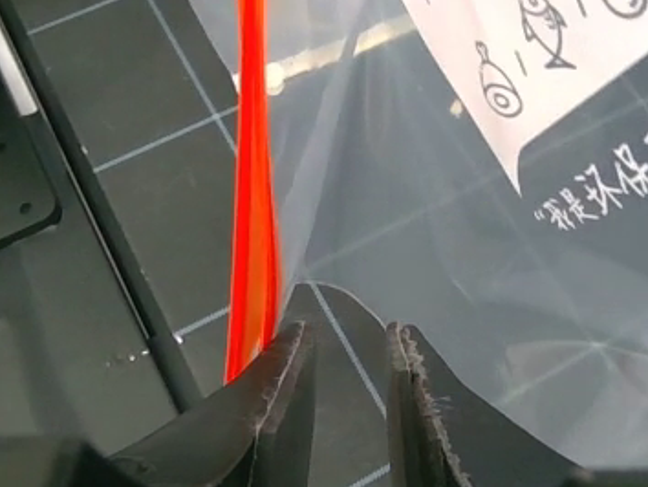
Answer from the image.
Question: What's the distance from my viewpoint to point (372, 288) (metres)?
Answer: It's roughly 0.345 metres from the lens.

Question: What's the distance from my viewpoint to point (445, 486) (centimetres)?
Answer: Depth: 7.0 centimetres.

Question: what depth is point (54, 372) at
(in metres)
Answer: 0.341 metres, roughly.

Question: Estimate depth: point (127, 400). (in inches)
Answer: Around 13.2 inches.

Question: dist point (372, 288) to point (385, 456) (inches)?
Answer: That's roughly 3.1 inches.

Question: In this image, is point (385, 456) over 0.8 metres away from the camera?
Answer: no

